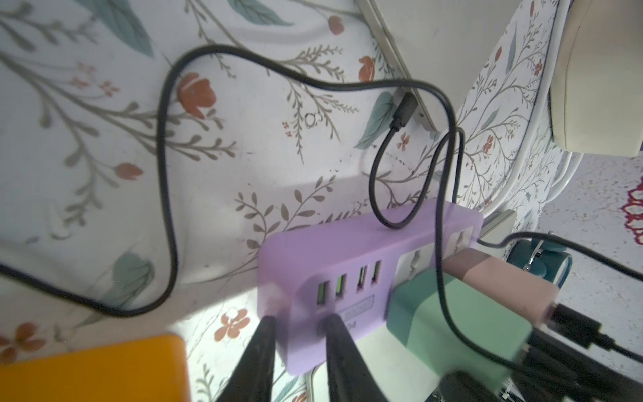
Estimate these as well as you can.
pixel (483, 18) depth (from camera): 4.8 inches.
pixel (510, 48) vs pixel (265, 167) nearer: Pixel (265, 167).
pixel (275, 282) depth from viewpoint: 3.5 inches.
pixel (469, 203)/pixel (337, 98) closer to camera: Pixel (337, 98).
